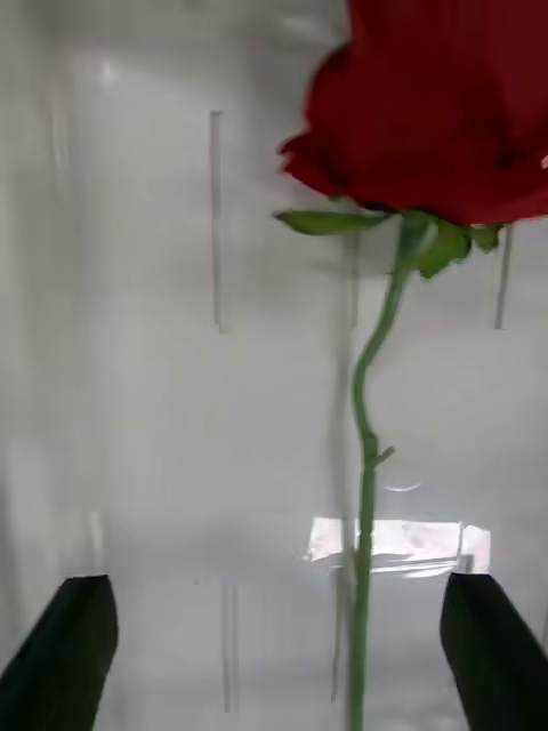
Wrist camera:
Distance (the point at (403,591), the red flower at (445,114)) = 18.5 cm
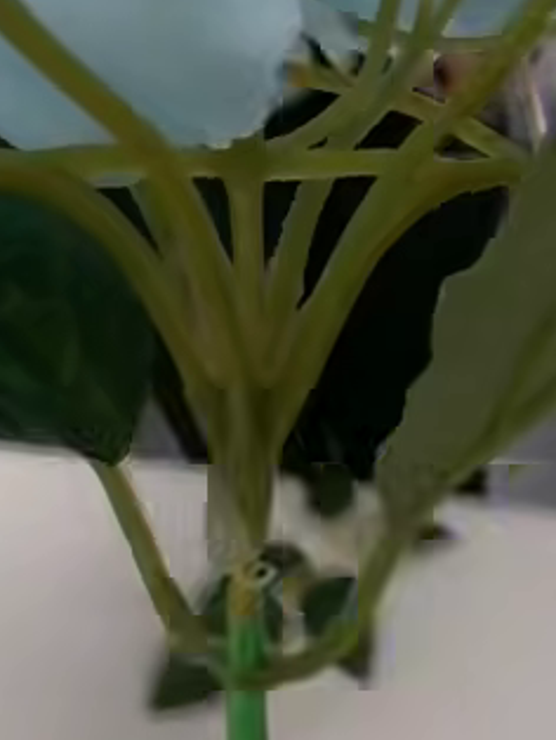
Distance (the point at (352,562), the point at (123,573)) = 11.6 cm
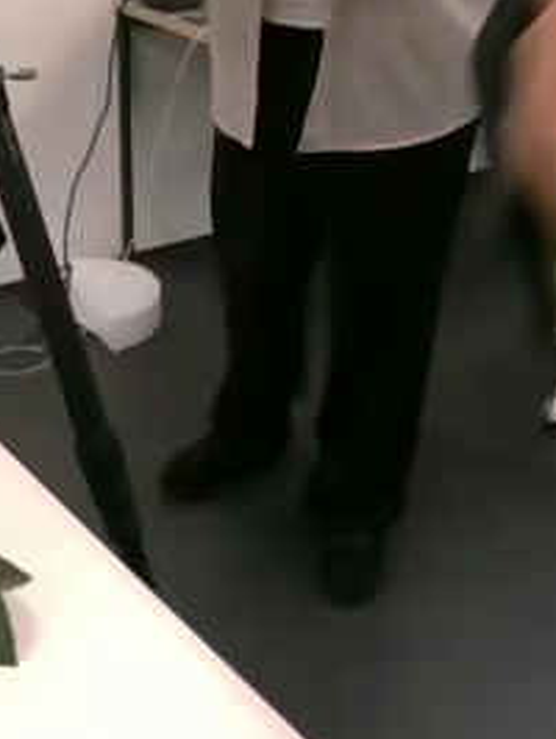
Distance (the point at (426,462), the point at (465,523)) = 18.6 cm
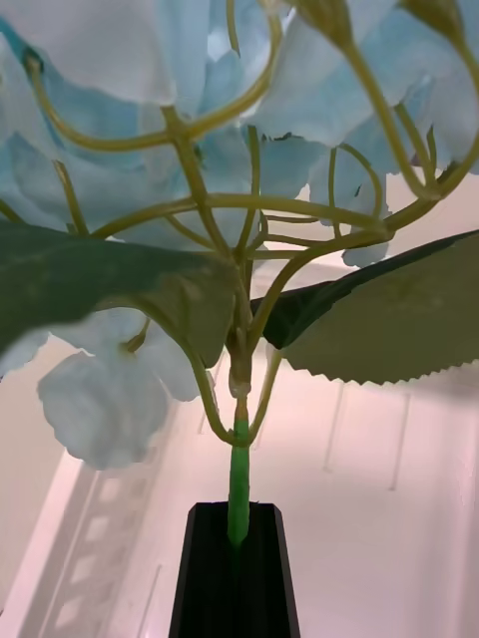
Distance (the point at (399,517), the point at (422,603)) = 5.3 cm
